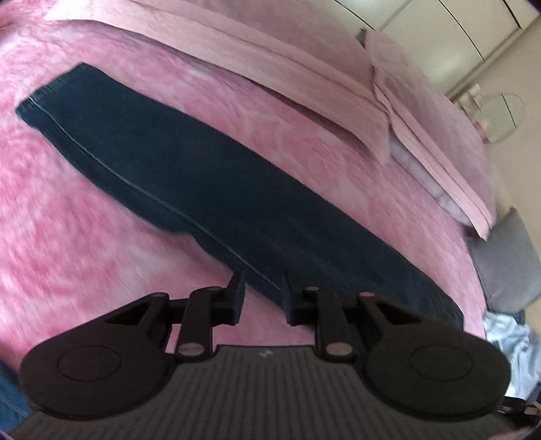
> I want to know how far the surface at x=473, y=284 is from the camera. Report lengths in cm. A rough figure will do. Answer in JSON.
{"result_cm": 57}
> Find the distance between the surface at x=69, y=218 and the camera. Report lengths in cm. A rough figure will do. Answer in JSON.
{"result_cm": 17}
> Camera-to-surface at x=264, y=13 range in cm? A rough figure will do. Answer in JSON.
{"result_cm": 33}
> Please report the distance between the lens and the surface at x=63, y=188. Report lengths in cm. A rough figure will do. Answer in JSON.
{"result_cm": 17}
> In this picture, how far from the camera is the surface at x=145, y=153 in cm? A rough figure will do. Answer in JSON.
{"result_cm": 23}
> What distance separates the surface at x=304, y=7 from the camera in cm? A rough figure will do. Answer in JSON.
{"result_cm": 38}
